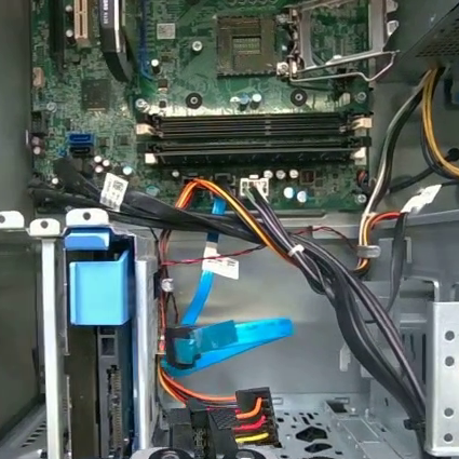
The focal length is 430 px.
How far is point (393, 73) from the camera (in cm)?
29.4
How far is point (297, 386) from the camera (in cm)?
32.9
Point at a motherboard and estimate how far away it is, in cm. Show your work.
Position in the image: (178, 92)
Opposite edges: (32, 105), (369, 105)
Span in pixels = 369 − 32 = 337 px
Actual span ≈ 24.3 cm
Depth = focal length × actual span ÷ span in pixels = 430 × 24.3 ÷ 337 = 31.0 cm
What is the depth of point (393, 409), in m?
0.28
